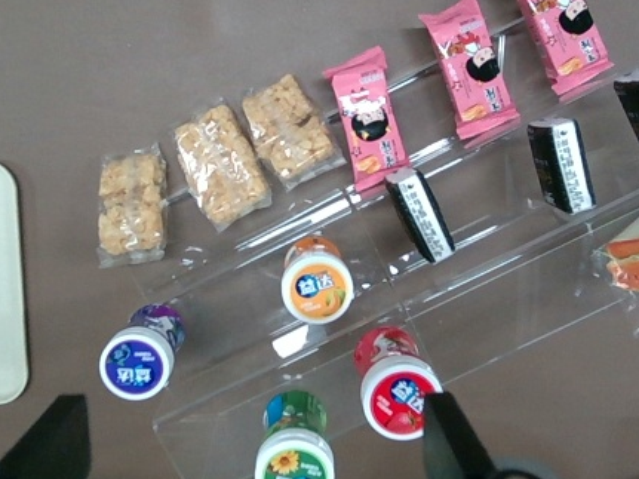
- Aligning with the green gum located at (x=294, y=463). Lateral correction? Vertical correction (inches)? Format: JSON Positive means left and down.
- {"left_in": -0.3, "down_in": 5.9}
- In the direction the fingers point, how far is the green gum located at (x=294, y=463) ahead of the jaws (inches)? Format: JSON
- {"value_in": 8.3}
